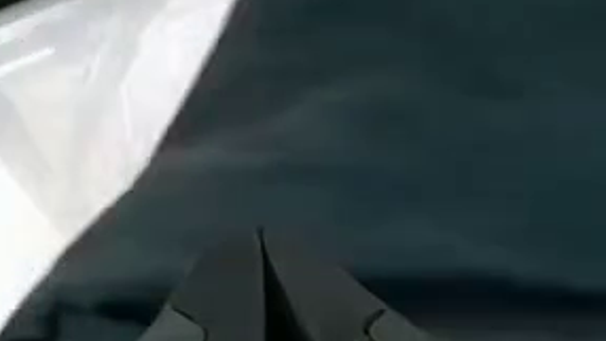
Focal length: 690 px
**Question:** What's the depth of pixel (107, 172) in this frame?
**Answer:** Somewhere near 39.8 centimetres.

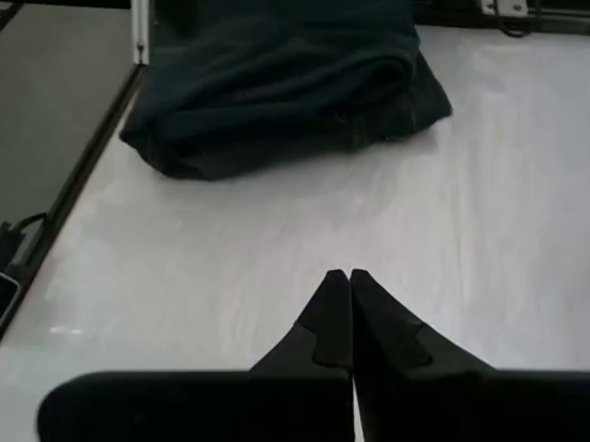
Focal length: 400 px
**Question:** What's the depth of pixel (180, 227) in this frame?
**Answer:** Somewhere near 37.0 centimetres.

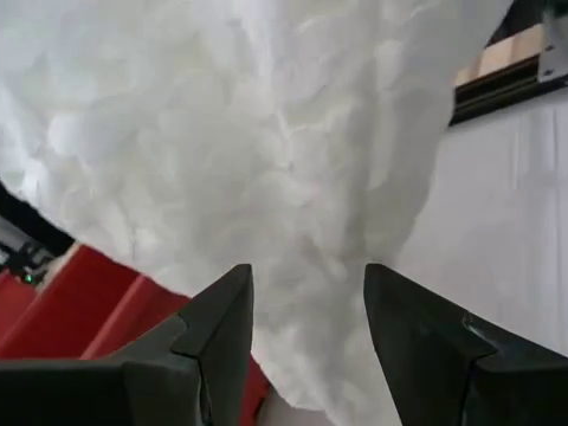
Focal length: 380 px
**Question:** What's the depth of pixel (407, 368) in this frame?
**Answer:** Somewhere near 7.8 centimetres.

